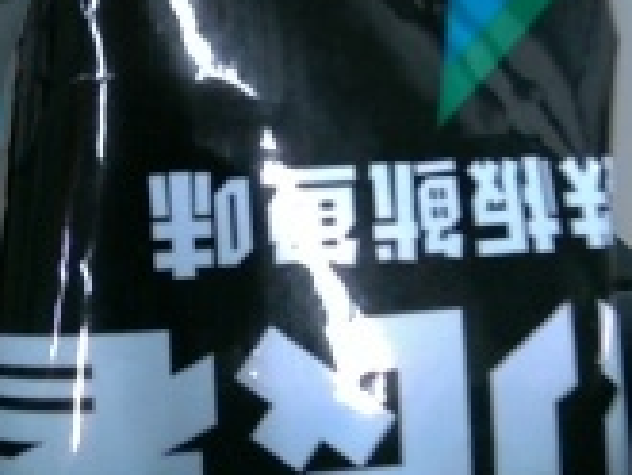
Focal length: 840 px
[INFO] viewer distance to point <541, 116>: 2.6 inches
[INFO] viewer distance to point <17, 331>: 2.3 inches
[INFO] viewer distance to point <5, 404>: 2.4 inches
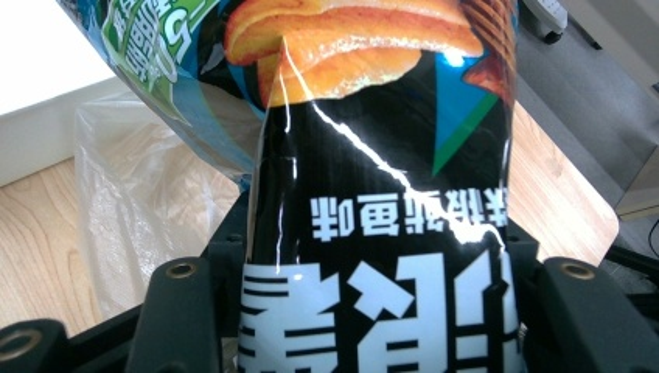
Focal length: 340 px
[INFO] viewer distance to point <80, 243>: 8.9 inches
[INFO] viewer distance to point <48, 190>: 9.1 inches
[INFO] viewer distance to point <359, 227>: 2.4 inches
